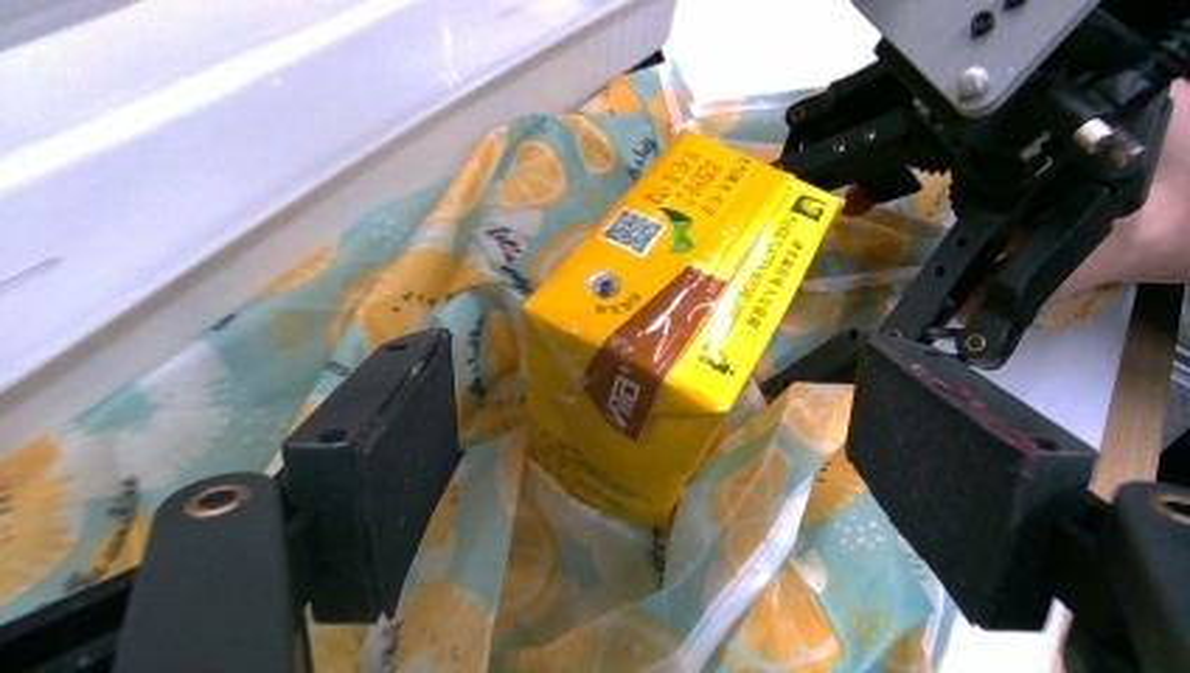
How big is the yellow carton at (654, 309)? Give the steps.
Actual size ≈ 8.6 cm
Opposite edges: (560, 481), (740, 154)
Size in the image = sqrt((740 - 560)^2 + (481 - 154)^2) = 373 px
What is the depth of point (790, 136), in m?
0.221
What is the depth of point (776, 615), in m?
0.135
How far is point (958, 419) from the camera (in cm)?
7.4
